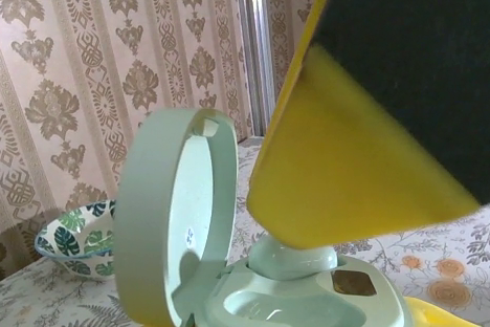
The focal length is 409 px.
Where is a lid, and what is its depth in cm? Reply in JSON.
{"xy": [185, 219], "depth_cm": 8.6}
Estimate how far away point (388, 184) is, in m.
0.060
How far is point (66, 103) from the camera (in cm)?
51.1
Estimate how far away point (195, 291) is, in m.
0.078
